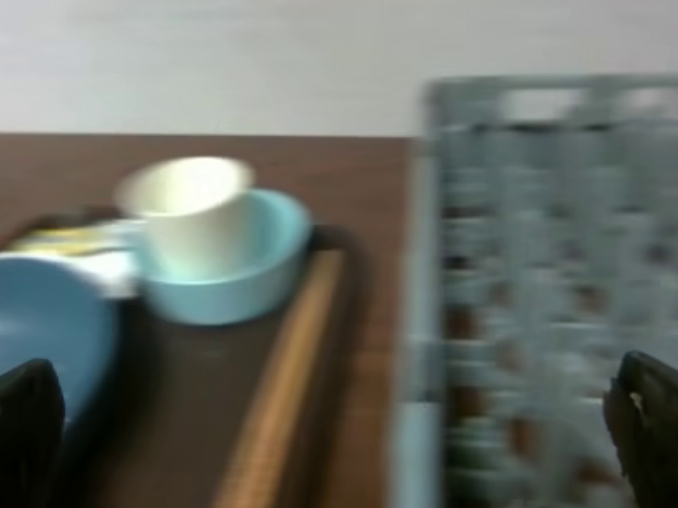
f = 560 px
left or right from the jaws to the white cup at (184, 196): left
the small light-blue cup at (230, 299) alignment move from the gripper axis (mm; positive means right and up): -61, -129
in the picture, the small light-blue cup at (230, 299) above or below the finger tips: above
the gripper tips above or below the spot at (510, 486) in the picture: above
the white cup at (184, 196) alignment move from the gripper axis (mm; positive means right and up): -97, -81
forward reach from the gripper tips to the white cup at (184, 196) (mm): 270
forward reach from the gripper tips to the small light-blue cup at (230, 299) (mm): 220
